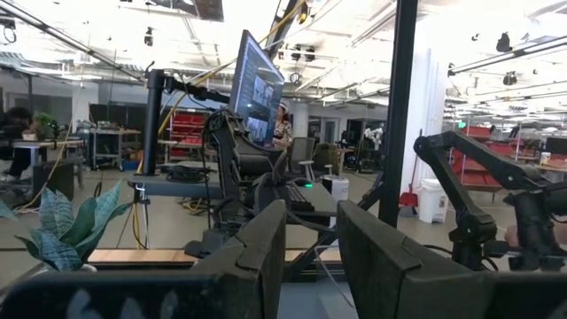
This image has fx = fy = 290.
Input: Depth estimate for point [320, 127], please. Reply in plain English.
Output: Measured from the camera, point [320, 127] is 528 centimeters away.
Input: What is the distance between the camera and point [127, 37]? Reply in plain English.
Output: Relative to the camera, point [127, 37] sits at a depth of 480 centimeters.
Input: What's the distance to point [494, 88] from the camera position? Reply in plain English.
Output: Measured from the camera, point [494, 88] is 499 centimeters away.
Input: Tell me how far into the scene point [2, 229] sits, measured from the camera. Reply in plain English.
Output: The range from the camera to point [2, 229] is 281 centimeters.
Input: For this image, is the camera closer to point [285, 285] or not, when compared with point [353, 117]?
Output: yep
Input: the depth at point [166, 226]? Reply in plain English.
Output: By my estimate, point [166, 226] is 299 centimeters from the camera.
